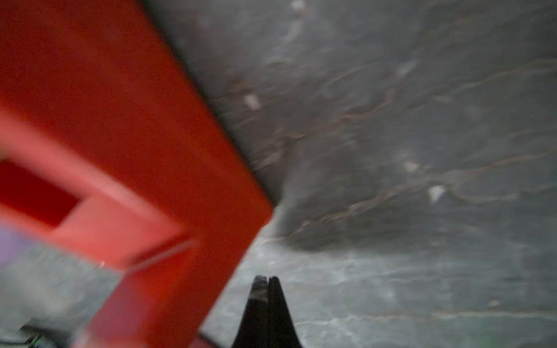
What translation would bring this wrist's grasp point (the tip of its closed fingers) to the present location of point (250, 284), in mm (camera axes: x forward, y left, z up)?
(37, 10, -19)

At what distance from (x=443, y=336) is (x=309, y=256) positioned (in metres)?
0.081

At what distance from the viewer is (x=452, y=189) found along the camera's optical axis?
2.90 inches

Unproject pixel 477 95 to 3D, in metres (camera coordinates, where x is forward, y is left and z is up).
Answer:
(0.061, -0.066, 0.023)

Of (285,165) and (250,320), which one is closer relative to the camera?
(250,320)

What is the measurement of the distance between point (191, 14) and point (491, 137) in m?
0.111

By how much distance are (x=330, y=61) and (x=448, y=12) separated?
3.2 cm

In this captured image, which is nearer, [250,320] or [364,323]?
[250,320]

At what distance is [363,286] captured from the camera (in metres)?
0.105

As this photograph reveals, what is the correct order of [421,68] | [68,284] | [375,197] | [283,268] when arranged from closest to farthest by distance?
1. [421,68]
2. [375,197]
3. [283,268]
4. [68,284]

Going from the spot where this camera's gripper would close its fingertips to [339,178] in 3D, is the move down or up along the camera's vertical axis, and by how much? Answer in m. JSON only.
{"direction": "up", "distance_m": 0.049}

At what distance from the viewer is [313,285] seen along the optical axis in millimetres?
115

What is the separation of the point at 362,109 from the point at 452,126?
0.030 meters

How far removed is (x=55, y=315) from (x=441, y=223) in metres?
0.486

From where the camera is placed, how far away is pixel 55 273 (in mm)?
223

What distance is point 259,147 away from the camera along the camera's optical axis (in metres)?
0.087

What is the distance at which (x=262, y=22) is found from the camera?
6.7cm

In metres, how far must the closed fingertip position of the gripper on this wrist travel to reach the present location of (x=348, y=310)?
0.059

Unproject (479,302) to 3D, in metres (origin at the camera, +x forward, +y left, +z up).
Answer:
(0.090, -0.099, -0.056)

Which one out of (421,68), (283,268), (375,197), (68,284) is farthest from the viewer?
(68,284)

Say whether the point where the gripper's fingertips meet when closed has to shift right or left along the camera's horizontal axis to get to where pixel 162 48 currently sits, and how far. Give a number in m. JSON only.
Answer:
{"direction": "left", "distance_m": 0.038}

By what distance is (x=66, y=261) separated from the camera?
0.201m

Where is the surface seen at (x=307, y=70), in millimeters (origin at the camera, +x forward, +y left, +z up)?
(70, -14, 35)

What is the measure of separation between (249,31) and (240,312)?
0.547 feet

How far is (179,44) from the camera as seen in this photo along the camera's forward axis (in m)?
0.078

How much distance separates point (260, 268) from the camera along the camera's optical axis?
0.122 metres
